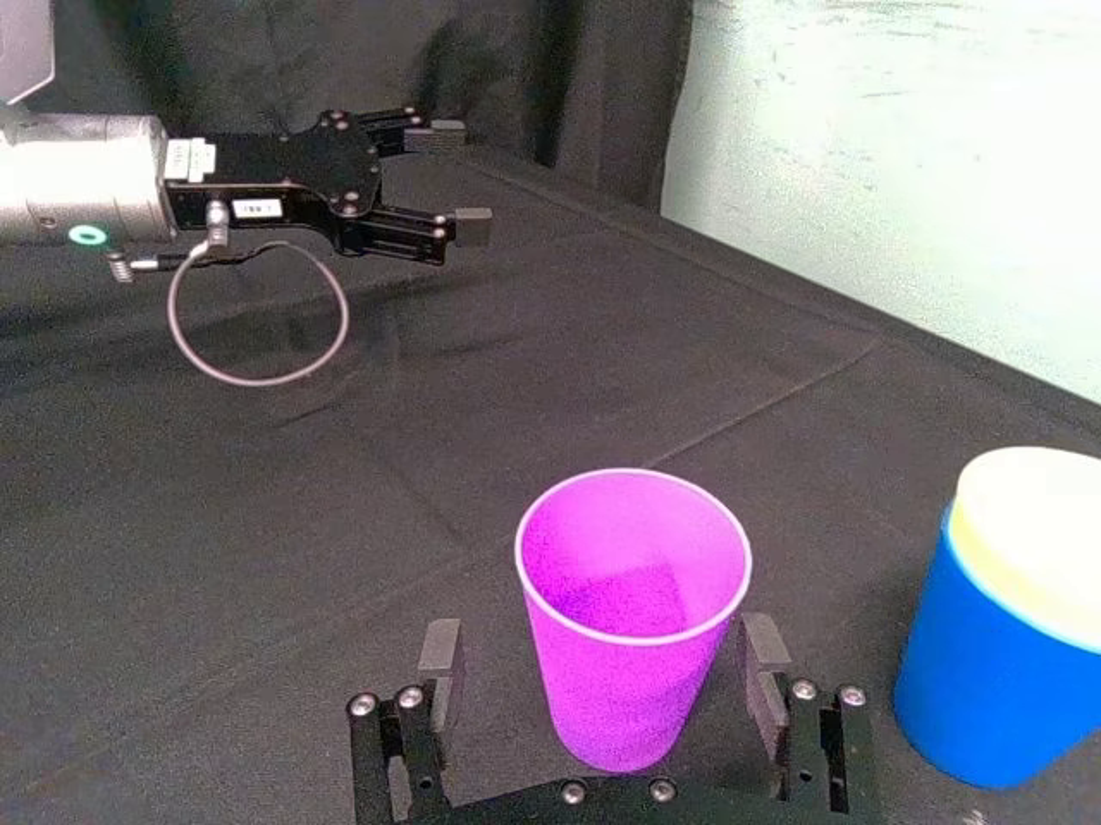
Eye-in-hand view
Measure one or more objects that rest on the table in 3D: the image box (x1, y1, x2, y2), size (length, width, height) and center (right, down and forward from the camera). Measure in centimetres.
1. purple cup: [514, 469, 752, 772], [6.3, 6.2, 8.3], [2.3, 6.9, 20.7] cm

